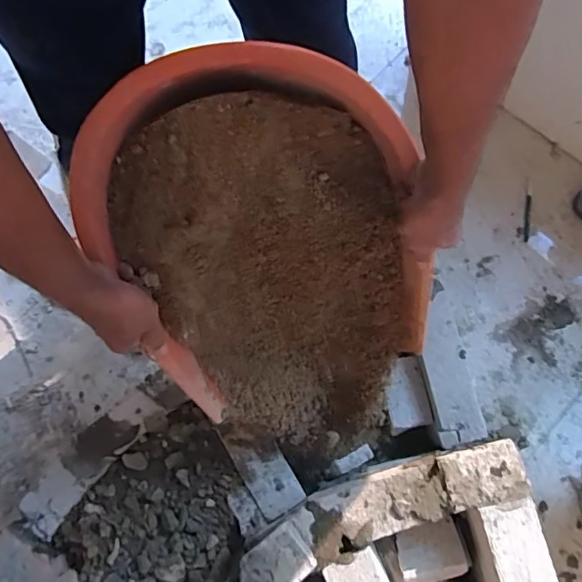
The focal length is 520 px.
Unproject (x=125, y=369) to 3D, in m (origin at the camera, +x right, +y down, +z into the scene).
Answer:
(-0.336, 0.162, 1.086)

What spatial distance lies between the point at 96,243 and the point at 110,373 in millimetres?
574

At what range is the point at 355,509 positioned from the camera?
0.723 meters

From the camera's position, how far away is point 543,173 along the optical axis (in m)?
1.147

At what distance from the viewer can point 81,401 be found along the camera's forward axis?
1.073m

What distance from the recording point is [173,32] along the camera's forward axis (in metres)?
1.333

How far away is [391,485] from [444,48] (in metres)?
0.574

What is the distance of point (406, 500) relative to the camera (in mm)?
716

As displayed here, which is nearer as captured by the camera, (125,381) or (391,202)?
(391,202)

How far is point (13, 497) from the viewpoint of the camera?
1.026 m

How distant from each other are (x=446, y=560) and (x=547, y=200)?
77.8 cm

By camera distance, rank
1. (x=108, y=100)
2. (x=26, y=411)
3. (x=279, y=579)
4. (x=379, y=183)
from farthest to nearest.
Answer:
(x=26, y=411)
(x=279, y=579)
(x=379, y=183)
(x=108, y=100)

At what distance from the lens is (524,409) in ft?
3.303

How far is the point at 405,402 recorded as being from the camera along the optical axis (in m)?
0.913

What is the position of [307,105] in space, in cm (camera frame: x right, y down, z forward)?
(1.9, -20.0, 57.1)

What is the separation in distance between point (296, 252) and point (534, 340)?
25.64 inches

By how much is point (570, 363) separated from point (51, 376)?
1047mm

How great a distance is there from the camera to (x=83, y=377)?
1089 mm

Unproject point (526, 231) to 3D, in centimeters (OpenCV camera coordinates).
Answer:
(50.9, -12.8, 110.7)

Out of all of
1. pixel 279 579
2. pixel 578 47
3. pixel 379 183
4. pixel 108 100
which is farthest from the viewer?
pixel 578 47

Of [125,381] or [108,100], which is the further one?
[125,381]

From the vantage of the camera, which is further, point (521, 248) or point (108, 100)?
point (521, 248)

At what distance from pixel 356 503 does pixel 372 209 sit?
0.408m
